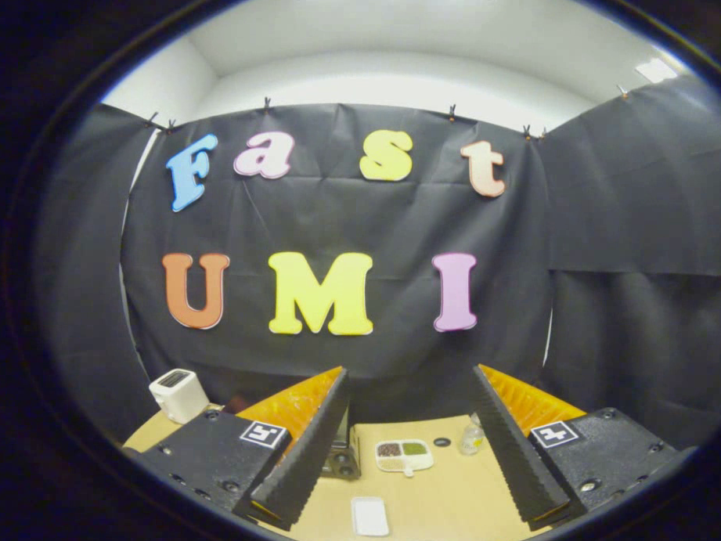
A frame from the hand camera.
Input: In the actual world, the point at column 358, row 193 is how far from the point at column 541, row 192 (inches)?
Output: 28.9 inches
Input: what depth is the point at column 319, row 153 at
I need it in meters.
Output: 0.838 meters
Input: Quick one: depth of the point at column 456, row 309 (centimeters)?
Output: 80.4 centimeters
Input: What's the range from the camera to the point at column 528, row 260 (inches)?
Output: 31.1 inches
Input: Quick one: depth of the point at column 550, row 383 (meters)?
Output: 0.690 meters
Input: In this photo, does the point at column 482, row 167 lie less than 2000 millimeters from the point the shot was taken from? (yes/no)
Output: Yes
